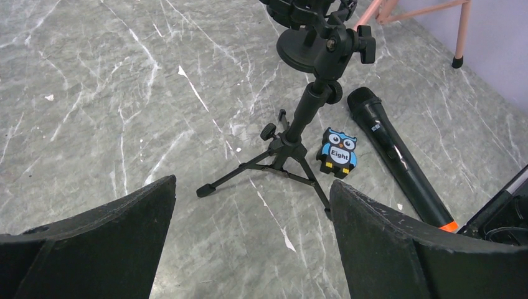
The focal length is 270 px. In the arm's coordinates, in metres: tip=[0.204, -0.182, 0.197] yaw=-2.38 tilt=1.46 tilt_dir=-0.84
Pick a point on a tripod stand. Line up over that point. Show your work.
Tripod stand: at (347, 42)
Where the gripper would land: (220, 253)
Error right in the picture ≈ 0.057 m
Error up in the picture ≈ 0.098 m
Picture right, in the arm's axes = (cos(yaw), sin(yaw)) = (cos(-2.38), sin(-2.38)) = (-0.724, -0.690)
Picture up, in the arm's axes = (-sin(yaw), cos(yaw)) = (0.690, -0.724)
Move = error right * picture right + error up * picture up = 0.057 * (-0.724, -0.690) + 0.098 * (0.690, -0.724) = (0.026, -0.110) m
Target = tip + move = (0.204, -0.182) + (0.026, -0.110) = (0.230, -0.292) m
Length of the move = sqrt(0.026^2 + (-0.110)^2) = 0.113 m
Lined up to begin with (within 0.02 m)? 0.113 >= 0.02, so no
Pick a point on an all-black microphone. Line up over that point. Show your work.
All-black microphone: at (369, 115)
Where the gripper would land: (220, 253)
Error right in the picture ≈ 0.207 m
Error up in the picture ≈ 0.205 m
Picture right, in the arm's axes = (cos(yaw), sin(yaw)) = (cos(-2.38), sin(-2.38)) = (-0.724, -0.690)
Picture up, in the arm's axes = (-sin(yaw), cos(yaw)) = (0.690, -0.724)
Move = error right * picture right + error up * picture up = 0.207 * (-0.724, -0.690) + 0.205 * (0.690, -0.724) = (-0.008, -0.291) m
Target = tip + move = (0.204, -0.182) + (-0.008, -0.291) = (0.196, -0.473) m
Length of the move = sqrt((-0.008)^2 + (-0.291)^2) = 0.291 m
Lined up to begin with (within 0.02 m)? 0.291 >= 0.02, so no
